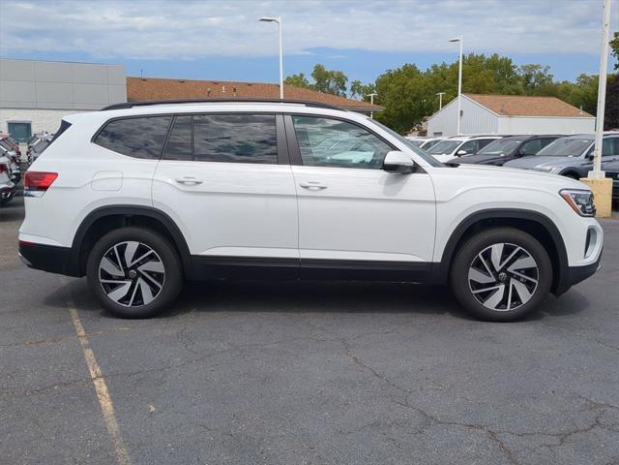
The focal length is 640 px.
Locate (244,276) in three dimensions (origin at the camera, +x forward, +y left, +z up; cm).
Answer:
(553, 56, -38)

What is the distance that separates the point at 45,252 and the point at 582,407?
4374mm

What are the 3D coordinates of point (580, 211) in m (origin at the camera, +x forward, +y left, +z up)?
(5.48, -2.32, 0.18)

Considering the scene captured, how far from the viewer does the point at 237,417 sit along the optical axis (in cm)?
371

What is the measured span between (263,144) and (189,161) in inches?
25.9

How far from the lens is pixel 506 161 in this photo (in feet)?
53.4

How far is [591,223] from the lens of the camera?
5539 millimetres

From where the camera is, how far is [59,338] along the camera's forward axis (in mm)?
5105

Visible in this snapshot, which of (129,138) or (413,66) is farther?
(413,66)

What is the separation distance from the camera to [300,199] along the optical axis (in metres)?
5.34

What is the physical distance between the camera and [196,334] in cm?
520

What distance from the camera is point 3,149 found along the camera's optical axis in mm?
14156

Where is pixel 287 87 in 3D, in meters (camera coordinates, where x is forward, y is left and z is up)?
(49.25, 1.68, 11.14)

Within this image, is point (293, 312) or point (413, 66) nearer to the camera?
point (293, 312)

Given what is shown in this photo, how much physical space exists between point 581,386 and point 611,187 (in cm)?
1001

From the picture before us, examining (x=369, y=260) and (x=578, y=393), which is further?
(x=369, y=260)

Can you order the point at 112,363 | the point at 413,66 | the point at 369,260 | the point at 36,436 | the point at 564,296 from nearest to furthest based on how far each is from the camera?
the point at 36,436 < the point at 112,363 < the point at 369,260 < the point at 564,296 < the point at 413,66

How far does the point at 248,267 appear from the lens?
18.0 feet

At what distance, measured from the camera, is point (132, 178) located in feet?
17.9

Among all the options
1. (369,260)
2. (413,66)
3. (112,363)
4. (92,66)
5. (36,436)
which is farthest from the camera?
(413,66)

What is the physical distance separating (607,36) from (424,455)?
12.1 meters

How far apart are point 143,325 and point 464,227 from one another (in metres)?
2.85

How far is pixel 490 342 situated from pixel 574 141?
38.7 feet
